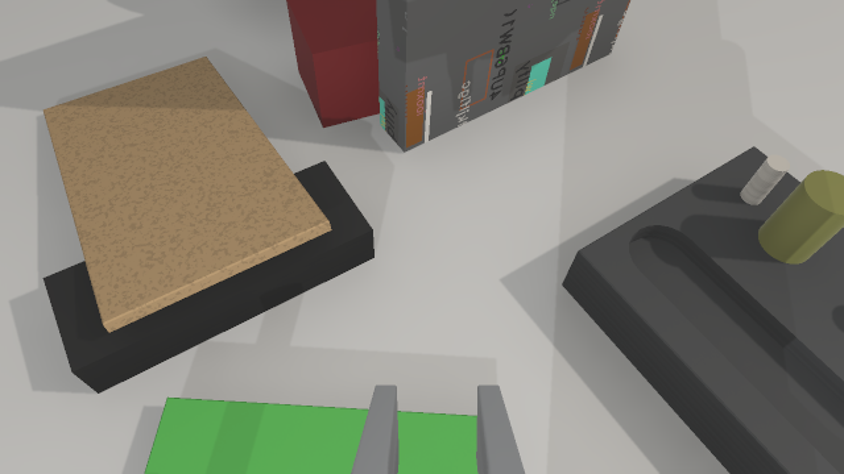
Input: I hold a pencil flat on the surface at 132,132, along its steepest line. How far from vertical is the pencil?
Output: 79 deg.
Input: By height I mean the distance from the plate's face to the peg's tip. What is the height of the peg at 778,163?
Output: 0.8 inches.
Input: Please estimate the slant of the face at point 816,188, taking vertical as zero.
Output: 90 deg.
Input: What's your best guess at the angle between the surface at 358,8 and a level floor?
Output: 0 deg.
